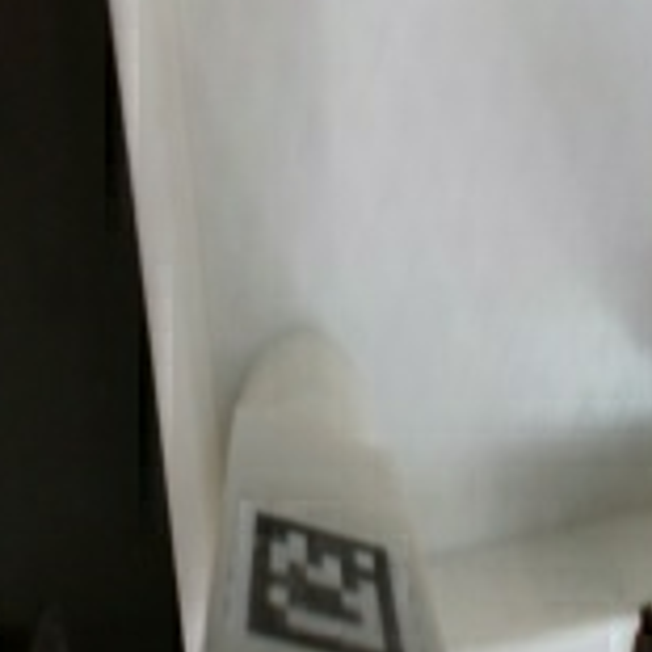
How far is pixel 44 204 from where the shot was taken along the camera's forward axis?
0.145 metres

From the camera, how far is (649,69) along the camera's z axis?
0.471 feet

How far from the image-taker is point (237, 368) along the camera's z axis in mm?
150

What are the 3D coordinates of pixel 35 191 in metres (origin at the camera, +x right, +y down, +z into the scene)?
(-0.064, -0.017, 0.145)

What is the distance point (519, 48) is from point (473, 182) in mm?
18

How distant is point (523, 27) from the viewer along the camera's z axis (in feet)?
0.462

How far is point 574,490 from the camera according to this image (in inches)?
6.25

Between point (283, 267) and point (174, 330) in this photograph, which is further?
point (283, 267)

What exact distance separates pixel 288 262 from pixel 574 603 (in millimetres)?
72

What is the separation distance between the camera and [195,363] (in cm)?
13.4

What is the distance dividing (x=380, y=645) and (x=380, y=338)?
6.8 centimetres

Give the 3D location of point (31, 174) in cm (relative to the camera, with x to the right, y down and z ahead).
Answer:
(-6.4, -1.9, 14.4)

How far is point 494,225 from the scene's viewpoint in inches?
5.82

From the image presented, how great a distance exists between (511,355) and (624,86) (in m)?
0.040

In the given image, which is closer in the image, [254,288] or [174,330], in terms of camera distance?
[174,330]

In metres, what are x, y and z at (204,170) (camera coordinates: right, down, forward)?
(-0.026, -0.019, 0.143)

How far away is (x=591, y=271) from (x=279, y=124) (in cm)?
7.2

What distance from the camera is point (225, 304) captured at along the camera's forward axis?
0.484 feet

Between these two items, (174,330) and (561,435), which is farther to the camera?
(561,435)

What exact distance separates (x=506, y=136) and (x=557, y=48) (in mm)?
14

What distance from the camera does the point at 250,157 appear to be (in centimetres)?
14.3
